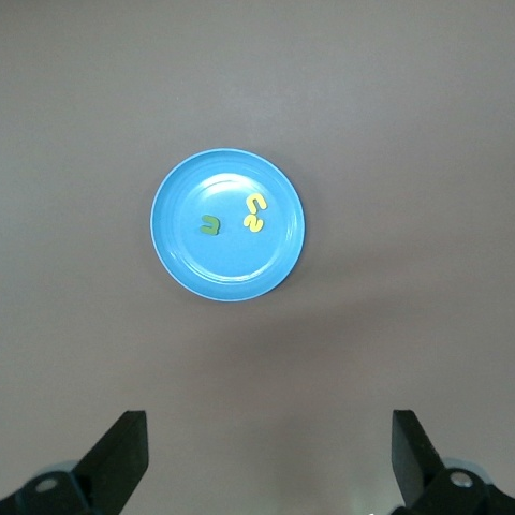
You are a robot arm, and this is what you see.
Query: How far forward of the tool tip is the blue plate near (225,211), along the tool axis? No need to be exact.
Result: Approx. 39 cm.
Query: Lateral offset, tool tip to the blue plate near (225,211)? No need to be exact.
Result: Left by 8 cm.
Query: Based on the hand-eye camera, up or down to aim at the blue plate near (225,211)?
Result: Up.
